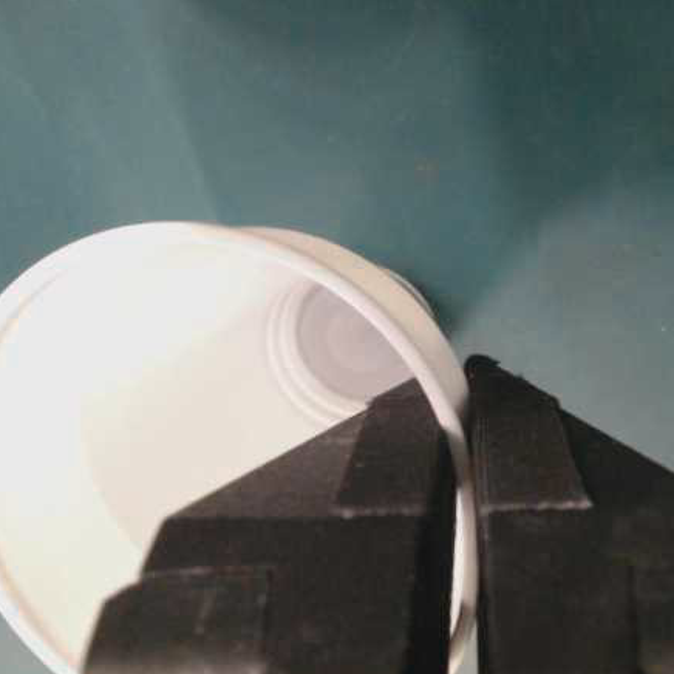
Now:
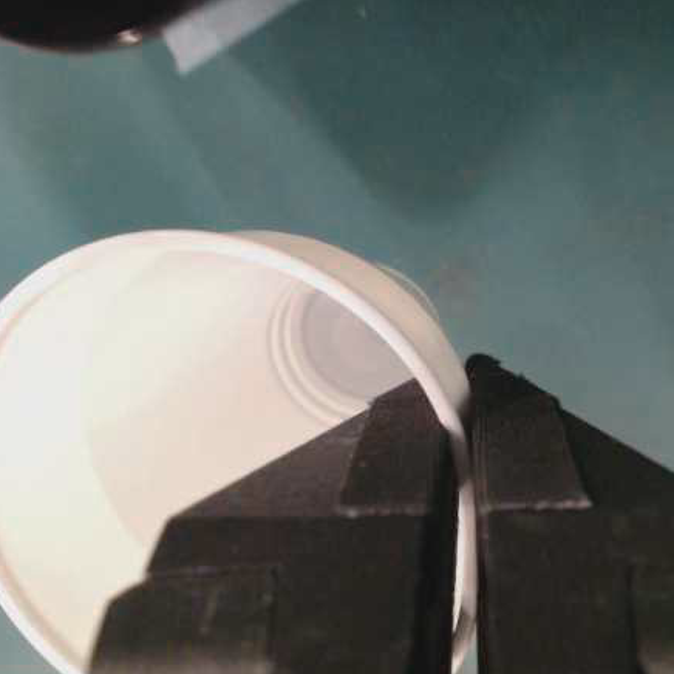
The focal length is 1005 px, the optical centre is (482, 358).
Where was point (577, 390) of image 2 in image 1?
hidden
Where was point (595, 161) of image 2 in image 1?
[589, 175]
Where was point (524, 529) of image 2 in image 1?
on the gripper
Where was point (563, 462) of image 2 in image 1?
on the gripper
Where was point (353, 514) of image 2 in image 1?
on the gripper
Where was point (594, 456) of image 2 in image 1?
on the gripper
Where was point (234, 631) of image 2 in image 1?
on the gripper
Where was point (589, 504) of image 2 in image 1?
on the gripper
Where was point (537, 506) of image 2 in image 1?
on the gripper
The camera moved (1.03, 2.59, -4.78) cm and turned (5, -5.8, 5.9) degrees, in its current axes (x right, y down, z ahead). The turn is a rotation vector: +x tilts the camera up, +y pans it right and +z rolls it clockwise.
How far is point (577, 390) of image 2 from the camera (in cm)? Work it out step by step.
Match in image 1: hidden, so can't triangulate
Depth ≈ 25.8 cm
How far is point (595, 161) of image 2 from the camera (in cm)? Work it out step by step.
Match in image 1: (589, 175)
Lens distortion: small
With the camera's turn undone = (589, 175) rotated by (-5, 5.8, -5.9) degrees = (676, 247)
Shift in y = 247 − 161 = 86 px
Pixels from centre = 247 − 358 = -111 px
Depth = (focal length × move down − pixels from centre × move ahead) / shift = (1005 × 2.59 − (-111) × (-4.78)) / 86 = (2602.95 − 530.58) / 86 = 2072.37 / 86 = 24.1 cm
